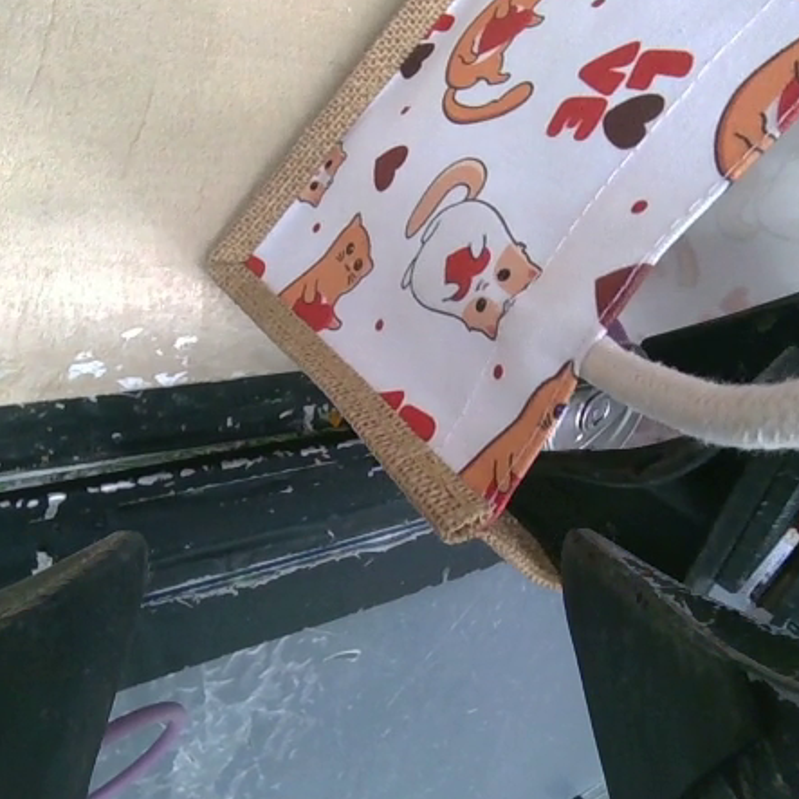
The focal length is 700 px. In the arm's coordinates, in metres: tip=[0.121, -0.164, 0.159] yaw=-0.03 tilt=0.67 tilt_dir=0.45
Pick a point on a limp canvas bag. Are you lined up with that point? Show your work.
Limp canvas bag: pixel (444, 249)
Going straight down, the gripper lands at: (128, 320)
Offset right in the picture ≈ 0.059 m
Offset up in the picture ≈ 0.042 m
Picture right, in the arm's axes = (cos(yaw), sin(yaw)) = (cos(-0.03), sin(-0.03)) = (1.000, -0.030)
Picture up, in the arm's axes = (-sin(yaw), cos(yaw)) = (0.030, 1.000)
Move = offset right × picture right + offset up × picture up = 0.059 × (1.000, -0.030) + 0.042 × (0.030, 1.000) = (0.060, 0.040) m
Target = tip + move = (0.121, -0.164) + (0.060, 0.040) = (0.181, -0.124) m
Length of the move = √(0.060² + 0.040²) = 0.072 m
Lined up (within 0.02 m)? 0.072 ≥ 0.02, so no
